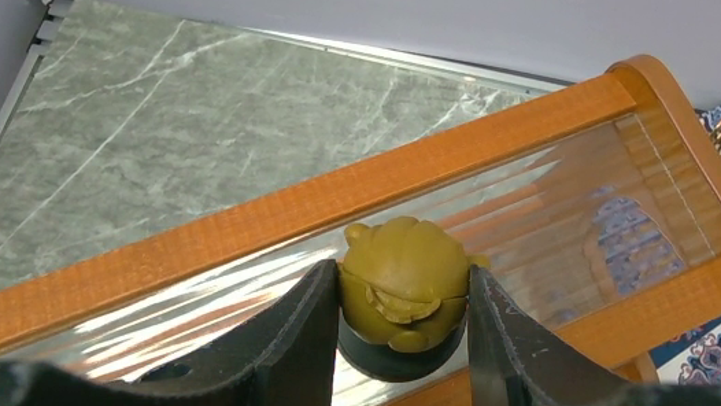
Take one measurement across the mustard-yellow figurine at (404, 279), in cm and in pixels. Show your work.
Real size: about 5.0 cm
Opposite edges: (369, 374), (426, 221)
Size in the image = sqrt((426 - 369)^2 + (374 - 221)^2) = 163 px
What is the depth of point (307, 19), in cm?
54.4
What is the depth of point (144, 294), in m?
0.184
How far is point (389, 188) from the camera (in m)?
0.200
